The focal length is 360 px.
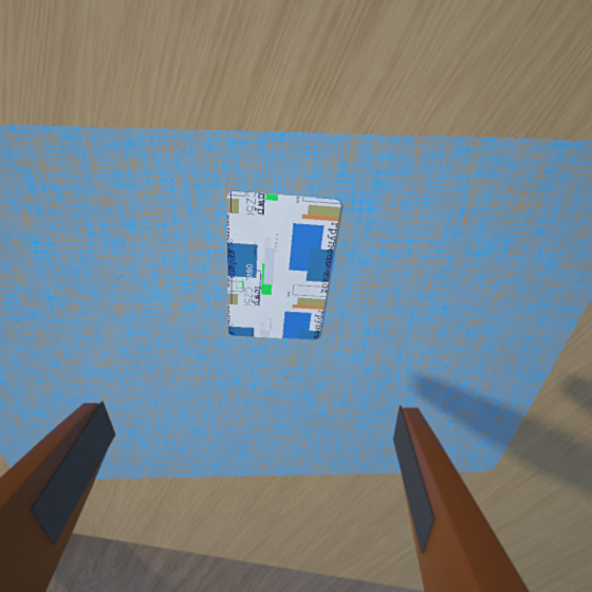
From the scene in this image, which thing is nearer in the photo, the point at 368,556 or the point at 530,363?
the point at 530,363

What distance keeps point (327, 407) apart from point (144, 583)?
2745 mm

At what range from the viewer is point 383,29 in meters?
0.137

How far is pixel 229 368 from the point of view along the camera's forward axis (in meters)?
0.228

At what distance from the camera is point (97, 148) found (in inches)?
6.12

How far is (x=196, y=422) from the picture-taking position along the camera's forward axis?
0.837 ft

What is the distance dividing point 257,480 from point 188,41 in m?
0.297

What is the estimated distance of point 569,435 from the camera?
28.0cm

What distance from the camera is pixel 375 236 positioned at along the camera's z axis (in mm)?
183

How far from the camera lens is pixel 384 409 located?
0.255 m

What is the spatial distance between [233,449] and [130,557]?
2371 millimetres

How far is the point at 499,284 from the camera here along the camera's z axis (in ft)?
0.661

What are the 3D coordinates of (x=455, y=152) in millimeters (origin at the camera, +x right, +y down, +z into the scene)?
(72, -64, 162)

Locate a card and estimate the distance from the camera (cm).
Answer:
[278,263], 18.8 cm

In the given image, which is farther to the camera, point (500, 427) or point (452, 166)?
point (500, 427)

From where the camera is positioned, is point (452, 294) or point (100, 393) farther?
point (100, 393)

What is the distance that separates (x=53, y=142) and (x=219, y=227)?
0.077 metres

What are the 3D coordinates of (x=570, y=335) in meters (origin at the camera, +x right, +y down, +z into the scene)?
(0.171, 0.025, 0.224)
